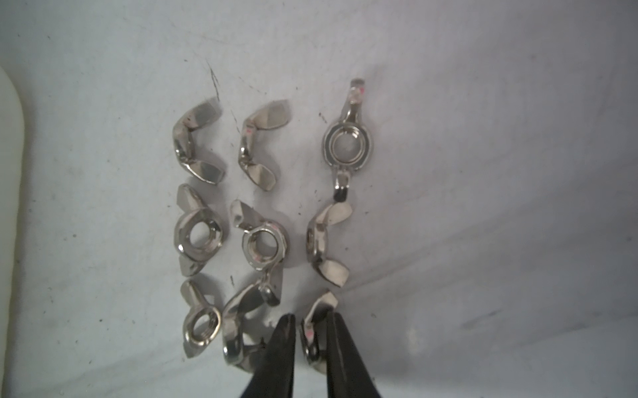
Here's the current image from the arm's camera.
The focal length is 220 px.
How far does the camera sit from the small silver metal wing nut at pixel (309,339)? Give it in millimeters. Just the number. 92
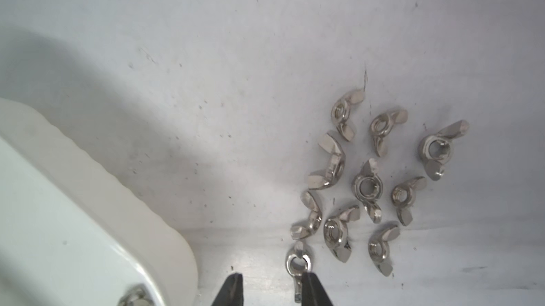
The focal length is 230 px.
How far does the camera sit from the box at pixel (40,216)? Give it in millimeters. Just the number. 184
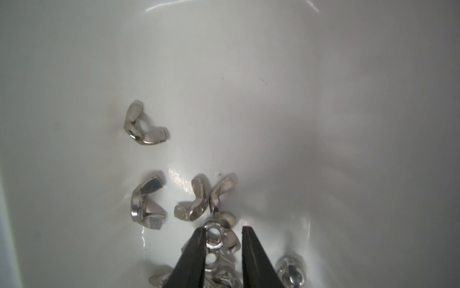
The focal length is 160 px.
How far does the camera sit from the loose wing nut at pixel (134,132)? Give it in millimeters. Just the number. 115
